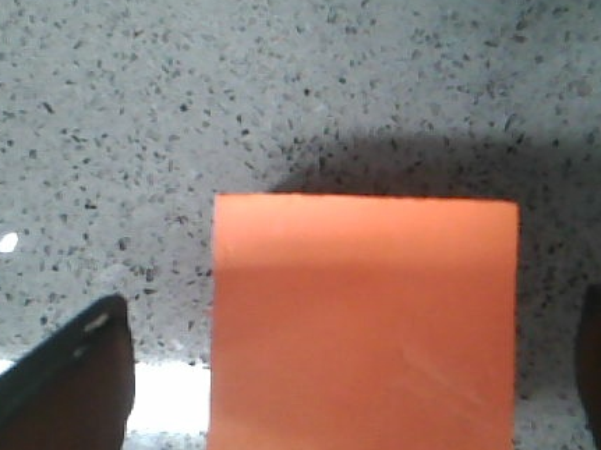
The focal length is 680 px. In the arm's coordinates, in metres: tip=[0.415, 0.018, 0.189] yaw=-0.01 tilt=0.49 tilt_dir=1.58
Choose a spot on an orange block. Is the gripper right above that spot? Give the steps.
Orange block: at (363, 358)
Going straight down, the gripper lands at: (371, 332)
Offset right in the image ≈ -0.001 m
Offset up in the image ≈ -0.005 m
Image right, in the arm's axes = (cos(yaw), sin(yaw)) = (cos(-0.01), sin(-0.01)) = (1.000, -0.010)
Image up, in the arm's axes = (-sin(yaw), cos(yaw)) = (0.010, 1.000)
Move = offset right * image right + offset up * image up = -0.001 * (1.000, -0.010) + (-0.005) * (0.010, 1.000) = (-0.001, -0.005) m
Target = tip + move = (0.415, 0.018) + (-0.001, -0.005) = (0.414, 0.013) m
Length of the move = sqrt((-0.001)^2 + (-0.005)^2) = 0.005 m
Lined up (within 0.02 m)? 0.005 < 0.02, so yes
